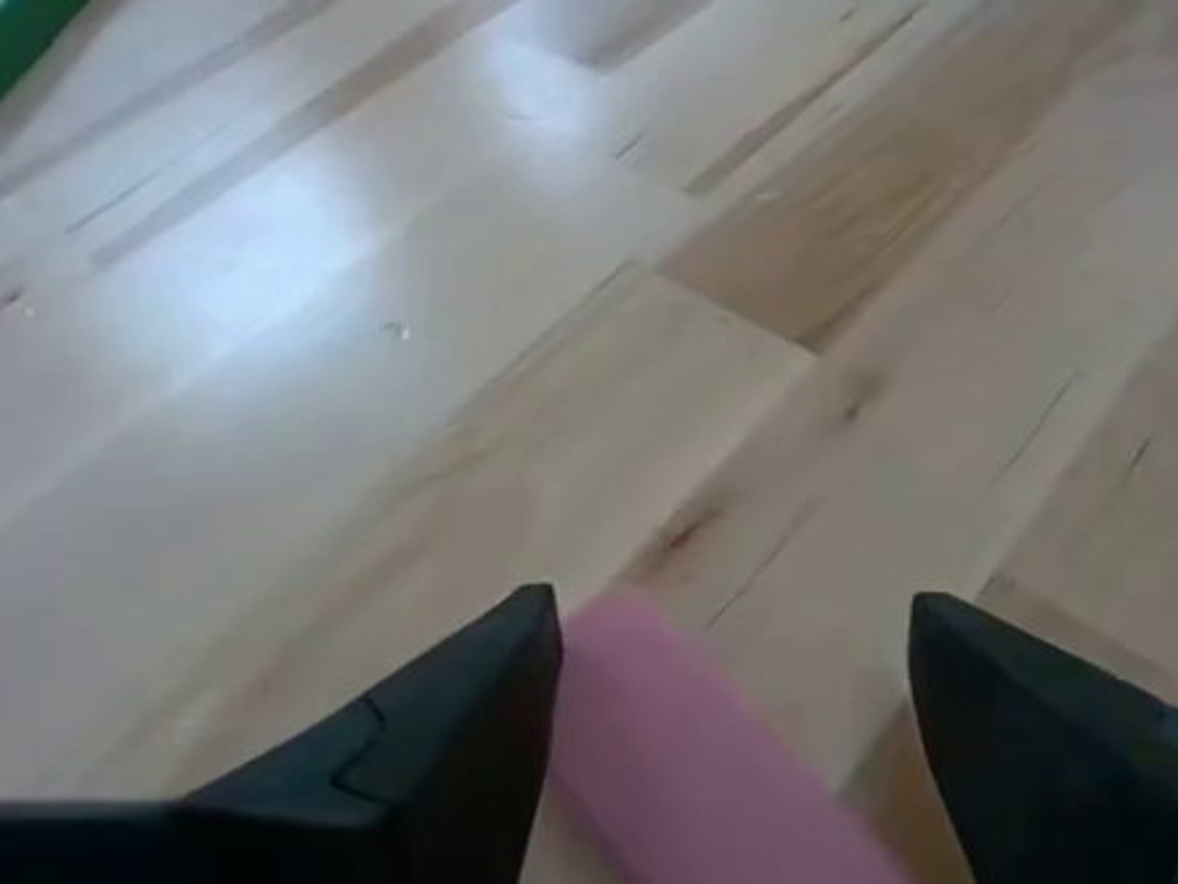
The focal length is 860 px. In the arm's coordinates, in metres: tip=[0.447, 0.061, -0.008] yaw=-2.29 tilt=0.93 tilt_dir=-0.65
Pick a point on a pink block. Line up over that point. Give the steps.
Pink block: pixel (725, 810)
Going straight down, the gripper lands at: (743, 635)
Offset right in the image ≈ -0.003 m
Offset up in the image ≈ -0.022 m
Image right, in the arm's axes = (cos(yaw), sin(yaw)) = (cos(-2.29), sin(-2.29)) = (-0.659, -0.752)
Image up, in the arm's axes = (-sin(yaw), cos(yaw)) = (0.752, -0.659)
Move = offset right · image right + offset up · image up = -0.003 · (-0.659, -0.752) + (-0.022) · (0.752, -0.659) = (-0.015, 0.017) m
Target = tip + move = (0.447, 0.061) + (-0.015, 0.017) = (0.432, 0.078) m
Distance to move = √((-0.015)² + 0.017²) = 0.023 m
Lined up before the move (within 0.02 m)? 0.023 ≥ 0.02, so no
